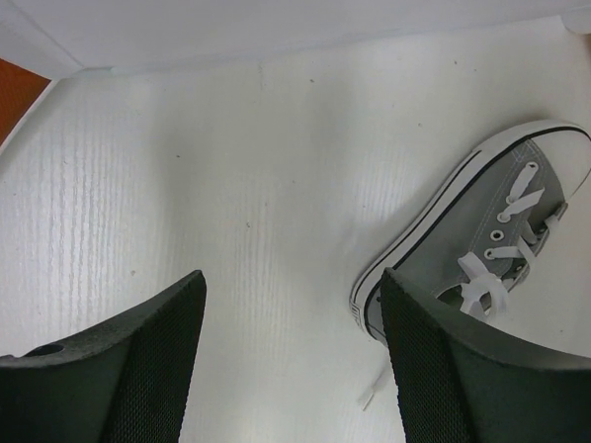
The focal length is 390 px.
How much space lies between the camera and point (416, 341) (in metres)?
0.103

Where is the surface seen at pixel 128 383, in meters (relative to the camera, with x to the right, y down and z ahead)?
(-0.036, 0.035, 0.082)

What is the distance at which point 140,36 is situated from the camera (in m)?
0.228

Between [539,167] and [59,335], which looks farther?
[539,167]

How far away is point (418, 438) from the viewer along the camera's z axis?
10.2 cm

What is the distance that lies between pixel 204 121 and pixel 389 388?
29.1 centimetres

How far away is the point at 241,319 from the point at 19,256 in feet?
0.499

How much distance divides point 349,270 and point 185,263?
0.431ft

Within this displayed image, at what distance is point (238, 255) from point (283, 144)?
0.282 feet

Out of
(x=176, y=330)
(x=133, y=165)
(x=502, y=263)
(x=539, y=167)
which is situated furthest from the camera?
(x=539, y=167)

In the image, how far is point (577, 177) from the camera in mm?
382

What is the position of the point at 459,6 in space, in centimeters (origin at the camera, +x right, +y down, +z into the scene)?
(12.6, -16.6, 29.9)

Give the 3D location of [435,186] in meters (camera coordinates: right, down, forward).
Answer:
(0.119, -0.030, 0.330)

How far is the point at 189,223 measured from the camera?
0.266 m

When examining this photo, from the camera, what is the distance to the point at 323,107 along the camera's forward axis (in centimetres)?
28.1

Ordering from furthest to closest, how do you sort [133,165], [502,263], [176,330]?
[502,263] > [133,165] > [176,330]

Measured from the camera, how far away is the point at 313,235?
30.1cm

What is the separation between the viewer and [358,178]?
30.3 centimetres

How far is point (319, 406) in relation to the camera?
1.119ft

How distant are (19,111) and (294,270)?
199mm

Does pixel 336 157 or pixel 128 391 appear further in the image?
pixel 336 157

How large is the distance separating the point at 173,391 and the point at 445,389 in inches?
2.92

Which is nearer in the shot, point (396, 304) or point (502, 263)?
point (396, 304)
